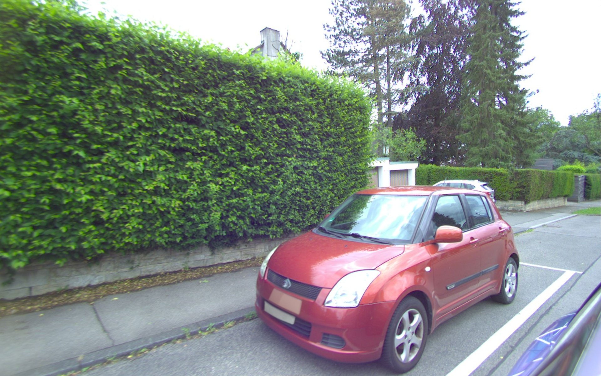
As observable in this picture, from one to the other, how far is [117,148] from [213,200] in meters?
1.44

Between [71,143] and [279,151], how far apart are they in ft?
9.98

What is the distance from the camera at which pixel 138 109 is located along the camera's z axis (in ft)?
12.9

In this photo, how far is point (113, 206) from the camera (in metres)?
3.94

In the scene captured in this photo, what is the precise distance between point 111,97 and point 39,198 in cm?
136

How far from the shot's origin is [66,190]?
3.61m

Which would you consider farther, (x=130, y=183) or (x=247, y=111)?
(x=247, y=111)

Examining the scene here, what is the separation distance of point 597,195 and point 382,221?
38269 mm

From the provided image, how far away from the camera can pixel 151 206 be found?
418cm

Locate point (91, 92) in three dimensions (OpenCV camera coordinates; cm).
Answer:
(-246, -106, 373)

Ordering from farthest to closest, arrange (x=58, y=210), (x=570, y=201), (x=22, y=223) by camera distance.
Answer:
(x=570, y=201), (x=58, y=210), (x=22, y=223)

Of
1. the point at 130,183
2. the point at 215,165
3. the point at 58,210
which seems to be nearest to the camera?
the point at 58,210

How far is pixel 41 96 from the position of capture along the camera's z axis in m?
3.39

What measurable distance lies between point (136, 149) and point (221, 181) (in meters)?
1.27

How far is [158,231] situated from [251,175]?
1.66 metres

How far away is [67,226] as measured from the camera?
12.4 feet

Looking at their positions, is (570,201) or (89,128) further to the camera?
(570,201)

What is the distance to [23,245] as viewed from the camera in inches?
133

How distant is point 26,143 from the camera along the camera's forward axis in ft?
10.9

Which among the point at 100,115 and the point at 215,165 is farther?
the point at 215,165

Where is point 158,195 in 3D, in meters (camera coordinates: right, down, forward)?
(-1.92, 0.15, 4.33)

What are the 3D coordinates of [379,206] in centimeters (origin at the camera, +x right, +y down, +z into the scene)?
(120, 30, 451)

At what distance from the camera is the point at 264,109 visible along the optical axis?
17.2 ft
